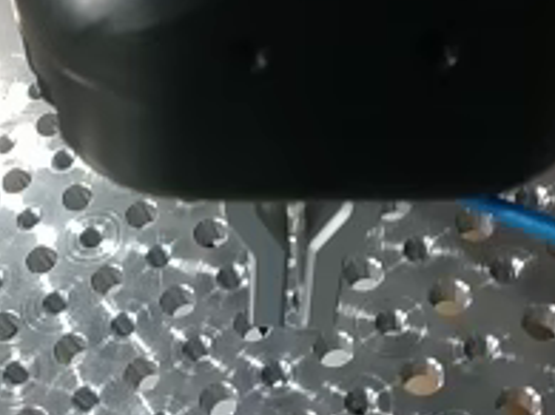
From the viewpoint of this photo, point (49, 399) is 197 millimetres away.
As the crow flies, point (519, 277) to point (166, 345) is 82 millimetres.
The camera's distance to point (513, 243) comes out to 200 millimetres.
